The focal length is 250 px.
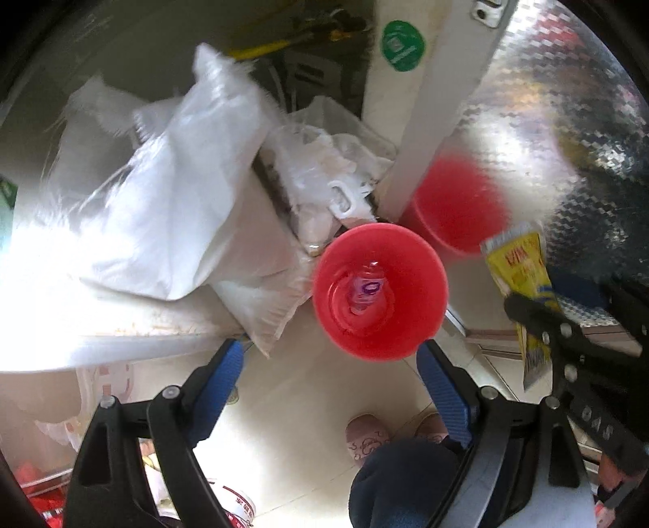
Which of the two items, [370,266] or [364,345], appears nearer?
[364,345]

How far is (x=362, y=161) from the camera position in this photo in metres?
0.320

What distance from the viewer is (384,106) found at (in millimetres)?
234

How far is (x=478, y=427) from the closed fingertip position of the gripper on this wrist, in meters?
0.090

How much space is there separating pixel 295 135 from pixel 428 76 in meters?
0.156

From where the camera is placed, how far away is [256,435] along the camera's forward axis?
1.764 feet

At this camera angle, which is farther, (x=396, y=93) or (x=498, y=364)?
(x=498, y=364)

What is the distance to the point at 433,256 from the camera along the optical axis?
380 mm

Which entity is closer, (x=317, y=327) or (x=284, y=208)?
(x=284, y=208)

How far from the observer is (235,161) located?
14.1cm

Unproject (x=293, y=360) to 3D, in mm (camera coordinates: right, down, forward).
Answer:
(-85, 213, 571)

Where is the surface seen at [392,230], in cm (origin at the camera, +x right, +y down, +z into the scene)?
(10.6, -6.8, 39.4)

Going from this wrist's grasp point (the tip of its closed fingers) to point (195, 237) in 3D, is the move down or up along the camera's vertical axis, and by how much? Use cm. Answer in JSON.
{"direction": "up", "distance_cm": 6.3}

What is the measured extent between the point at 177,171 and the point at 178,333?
0.594 feet

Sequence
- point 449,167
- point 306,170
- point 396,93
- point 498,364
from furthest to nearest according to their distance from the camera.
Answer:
point 498,364 > point 306,170 > point 449,167 > point 396,93

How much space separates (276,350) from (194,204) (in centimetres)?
48.1

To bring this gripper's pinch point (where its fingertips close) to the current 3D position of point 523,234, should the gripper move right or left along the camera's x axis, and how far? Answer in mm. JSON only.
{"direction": "right", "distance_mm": 131}

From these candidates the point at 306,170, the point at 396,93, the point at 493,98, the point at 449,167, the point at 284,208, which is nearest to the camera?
the point at 493,98

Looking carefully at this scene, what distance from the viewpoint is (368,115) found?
269 mm

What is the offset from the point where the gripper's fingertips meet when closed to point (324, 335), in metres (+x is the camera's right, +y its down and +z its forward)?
(-0.009, 0.116, 0.449)

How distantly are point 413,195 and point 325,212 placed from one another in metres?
0.145

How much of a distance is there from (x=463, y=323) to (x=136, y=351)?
590mm

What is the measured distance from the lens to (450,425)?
0.069 meters

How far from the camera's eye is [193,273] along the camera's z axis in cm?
20.2

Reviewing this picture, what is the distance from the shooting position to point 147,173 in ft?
0.357

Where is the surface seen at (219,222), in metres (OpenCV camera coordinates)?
(-0.087, -0.040, 0.183)

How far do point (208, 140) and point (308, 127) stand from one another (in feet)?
0.584
